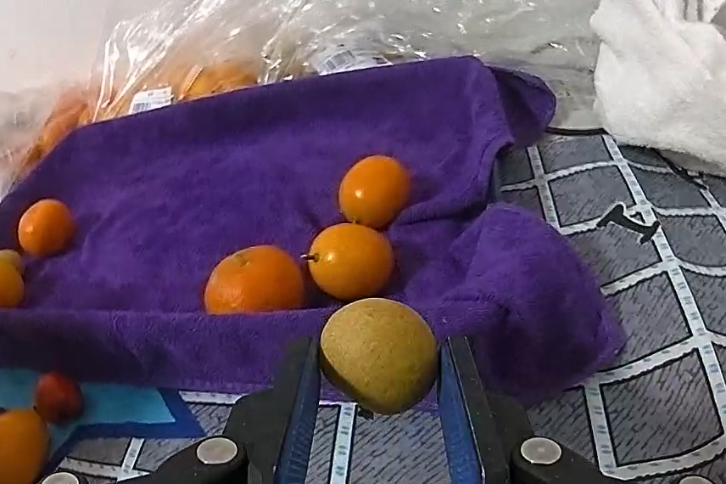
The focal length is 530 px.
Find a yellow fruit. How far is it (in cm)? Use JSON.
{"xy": [12, 443], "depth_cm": 16.1}
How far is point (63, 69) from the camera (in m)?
0.492
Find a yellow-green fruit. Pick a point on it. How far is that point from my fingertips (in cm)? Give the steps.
Where the fingertips would meet: pixel (382, 362), depth ≈ 12.9 cm
Yellow-green fruit: pixel (379, 351), depth ≈ 10.9 cm
Ahead = object depth − fingertip depth = 10.9 − 12.9 = -2.0 cm
Right of the fingertips ≈ -0.1 cm
Down from the fingertips ≈ -0.8 cm
Straight-line distance = √(ahead² + right² + down²) = √((-2.0)² + (-0.1)² + (-0.8)²) = 2.2 cm
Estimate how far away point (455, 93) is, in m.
0.303
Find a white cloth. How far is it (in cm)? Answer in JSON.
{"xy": [700, 75], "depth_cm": 20.1}
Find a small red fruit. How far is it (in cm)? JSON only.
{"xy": [59, 402], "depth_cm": 18.6}
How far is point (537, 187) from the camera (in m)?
0.254
